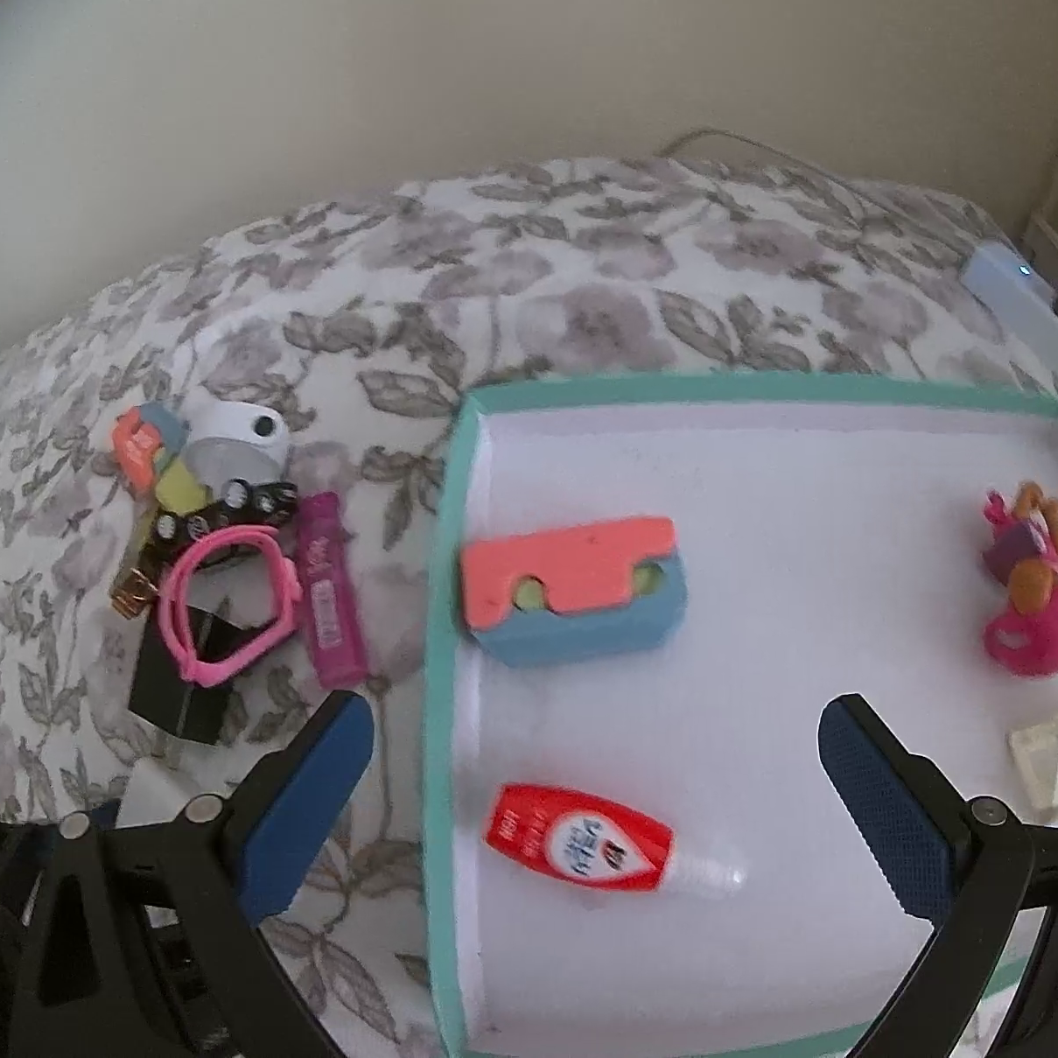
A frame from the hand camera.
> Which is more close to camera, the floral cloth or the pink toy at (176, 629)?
the pink toy
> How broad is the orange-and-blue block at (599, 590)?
4.2 centimetres
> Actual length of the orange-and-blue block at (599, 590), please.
6.9 centimetres
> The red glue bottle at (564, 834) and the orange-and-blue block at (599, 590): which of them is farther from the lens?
the orange-and-blue block
